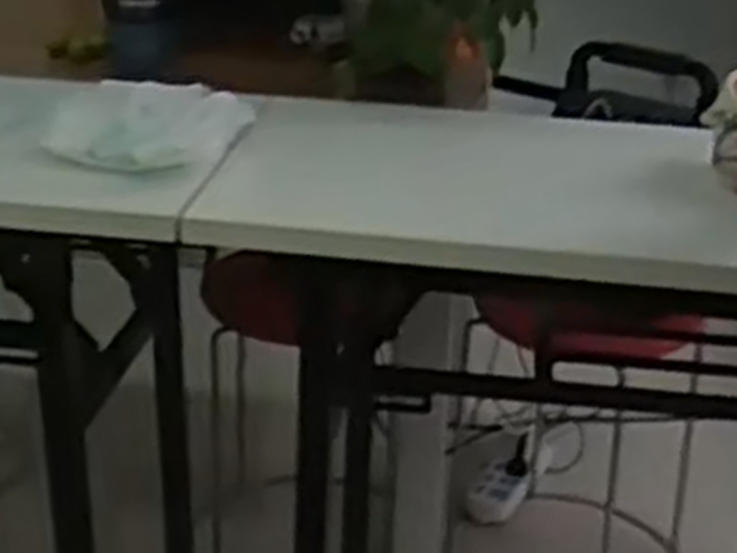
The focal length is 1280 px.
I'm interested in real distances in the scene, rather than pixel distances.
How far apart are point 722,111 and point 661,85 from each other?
18.20 inches

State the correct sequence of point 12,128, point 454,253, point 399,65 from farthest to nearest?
1. point 399,65
2. point 12,128
3. point 454,253

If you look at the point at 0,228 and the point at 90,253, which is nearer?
the point at 0,228

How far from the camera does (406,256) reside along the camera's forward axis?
117.3 cm

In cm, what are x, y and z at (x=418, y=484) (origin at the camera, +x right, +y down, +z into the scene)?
(6.7, 28.0, 172.9)

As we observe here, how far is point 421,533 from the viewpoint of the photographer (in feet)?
5.866

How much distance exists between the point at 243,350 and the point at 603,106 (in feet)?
2.271

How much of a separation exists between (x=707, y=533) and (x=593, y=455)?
0.883ft

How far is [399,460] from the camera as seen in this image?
1.714 meters

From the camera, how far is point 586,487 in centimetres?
213.6

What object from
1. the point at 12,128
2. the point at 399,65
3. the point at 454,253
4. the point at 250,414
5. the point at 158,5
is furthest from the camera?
the point at 250,414

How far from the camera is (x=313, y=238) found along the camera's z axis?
46.22 inches

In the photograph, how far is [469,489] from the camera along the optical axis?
7.214 ft

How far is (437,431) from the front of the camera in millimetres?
1722

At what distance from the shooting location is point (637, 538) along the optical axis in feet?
6.478

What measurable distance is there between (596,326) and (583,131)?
0.732 feet

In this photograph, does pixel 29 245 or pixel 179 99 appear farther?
pixel 179 99

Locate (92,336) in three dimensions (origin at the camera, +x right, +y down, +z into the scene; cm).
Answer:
(-29.7, 6.5, 138.0)

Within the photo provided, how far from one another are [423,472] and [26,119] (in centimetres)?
73.3

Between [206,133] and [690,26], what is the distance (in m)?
1.364

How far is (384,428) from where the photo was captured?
170.2cm

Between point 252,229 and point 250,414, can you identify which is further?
point 250,414

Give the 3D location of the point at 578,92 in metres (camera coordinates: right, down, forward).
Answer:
(0.294, -0.258, 1.803)
